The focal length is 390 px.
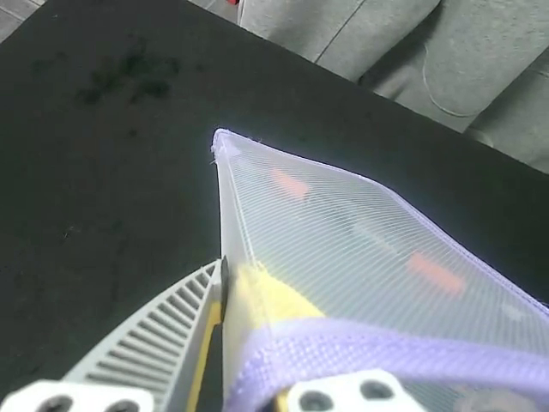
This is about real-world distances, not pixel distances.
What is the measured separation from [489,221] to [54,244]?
14.78 inches

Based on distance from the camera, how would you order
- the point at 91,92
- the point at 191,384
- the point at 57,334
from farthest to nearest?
the point at 91,92 > the point at 57,334 > the point at 191,384

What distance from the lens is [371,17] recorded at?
1.419ft

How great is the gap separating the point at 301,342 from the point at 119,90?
0.348 metres

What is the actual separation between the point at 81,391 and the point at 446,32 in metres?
0.486

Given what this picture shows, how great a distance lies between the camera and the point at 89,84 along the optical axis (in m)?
0.374

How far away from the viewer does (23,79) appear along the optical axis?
37.1 centimetres

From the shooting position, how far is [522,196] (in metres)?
0.359

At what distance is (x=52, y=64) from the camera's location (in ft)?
1.243

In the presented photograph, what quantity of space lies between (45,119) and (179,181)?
0.138m

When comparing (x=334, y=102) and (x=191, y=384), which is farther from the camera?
(x=334, y=102)

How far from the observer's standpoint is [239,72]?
15.29 inches

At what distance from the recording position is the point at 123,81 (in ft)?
1.237

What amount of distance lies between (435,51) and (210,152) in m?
0.300

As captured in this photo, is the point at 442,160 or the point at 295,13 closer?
the point at 442,160

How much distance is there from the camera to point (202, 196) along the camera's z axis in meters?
0.345

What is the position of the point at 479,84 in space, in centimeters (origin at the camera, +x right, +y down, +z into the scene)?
(25.2, -13.7, 46.2)

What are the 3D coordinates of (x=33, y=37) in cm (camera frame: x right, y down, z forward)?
(-23.1, -16.2, 38.8)

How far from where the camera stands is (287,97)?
0.382m

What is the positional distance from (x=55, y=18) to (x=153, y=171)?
0.200 m

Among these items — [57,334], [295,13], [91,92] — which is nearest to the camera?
[57,334]

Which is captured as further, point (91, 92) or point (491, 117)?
point (491, 117)

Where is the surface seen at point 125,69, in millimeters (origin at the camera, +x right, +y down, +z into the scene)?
(-136, -128, 382)
